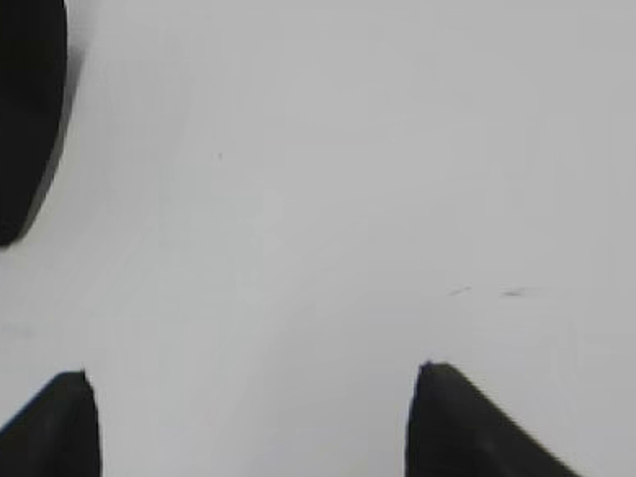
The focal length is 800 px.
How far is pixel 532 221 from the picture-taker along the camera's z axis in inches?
16.64

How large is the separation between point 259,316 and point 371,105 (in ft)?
0.504

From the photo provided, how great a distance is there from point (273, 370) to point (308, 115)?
0.160 m

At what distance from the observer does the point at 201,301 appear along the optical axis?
1.228 ft

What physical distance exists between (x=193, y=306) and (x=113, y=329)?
38 mm

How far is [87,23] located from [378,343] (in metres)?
0.265

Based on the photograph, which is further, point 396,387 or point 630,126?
point 630,126

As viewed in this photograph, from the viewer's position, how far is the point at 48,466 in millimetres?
89

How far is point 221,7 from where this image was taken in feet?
1.631

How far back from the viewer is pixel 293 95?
45.9 cm

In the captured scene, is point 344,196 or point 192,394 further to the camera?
point 344,196

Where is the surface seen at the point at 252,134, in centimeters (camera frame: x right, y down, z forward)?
(-3.6, -5.7, 43.9)

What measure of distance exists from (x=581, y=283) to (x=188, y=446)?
0.678 feet

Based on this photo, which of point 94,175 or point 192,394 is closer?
point 192,394

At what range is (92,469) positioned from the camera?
0.109m

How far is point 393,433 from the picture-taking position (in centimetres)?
34.6

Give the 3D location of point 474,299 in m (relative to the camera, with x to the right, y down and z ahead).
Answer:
(0.075, 0.030, 0.391)

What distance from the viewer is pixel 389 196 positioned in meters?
0.423

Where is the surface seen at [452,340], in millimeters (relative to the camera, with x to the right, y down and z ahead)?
(62, 48, 376)

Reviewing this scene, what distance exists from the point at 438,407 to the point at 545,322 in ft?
0.975

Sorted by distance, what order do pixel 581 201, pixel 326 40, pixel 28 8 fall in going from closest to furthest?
pixel 28 8 < pixel 581 201 < pixel 326 40

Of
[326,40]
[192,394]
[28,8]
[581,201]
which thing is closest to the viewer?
[192,394]

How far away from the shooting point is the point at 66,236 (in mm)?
389
